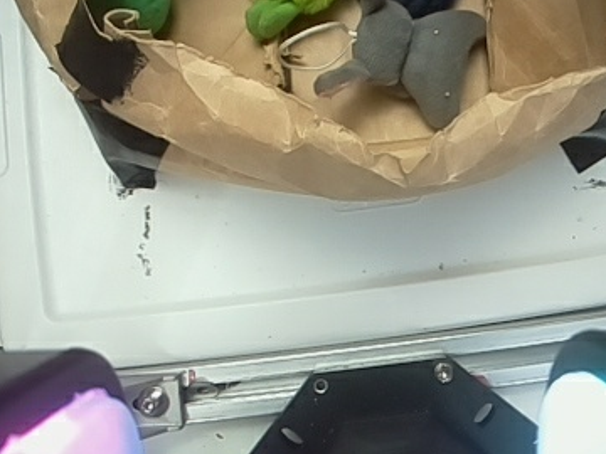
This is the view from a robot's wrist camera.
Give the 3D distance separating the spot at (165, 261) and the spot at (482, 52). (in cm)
19.9 centimeters
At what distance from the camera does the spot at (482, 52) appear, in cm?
28.0 centimeters
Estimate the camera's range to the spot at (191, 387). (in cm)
29.4 centimeters
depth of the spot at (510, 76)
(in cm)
27.5 centimeters
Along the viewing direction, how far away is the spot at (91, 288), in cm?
30.0 centimeters
